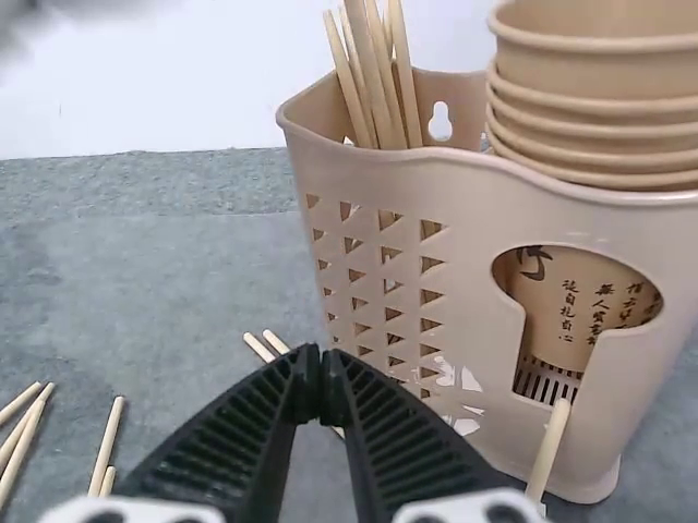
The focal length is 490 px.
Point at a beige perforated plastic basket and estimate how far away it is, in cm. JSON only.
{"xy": [416, 304], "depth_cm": 18.2}
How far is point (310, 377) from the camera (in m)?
0.118
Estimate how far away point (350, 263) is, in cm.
18.6
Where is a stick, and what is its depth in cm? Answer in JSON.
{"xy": [112, 424], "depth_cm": 27.2}
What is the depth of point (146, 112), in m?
0.495
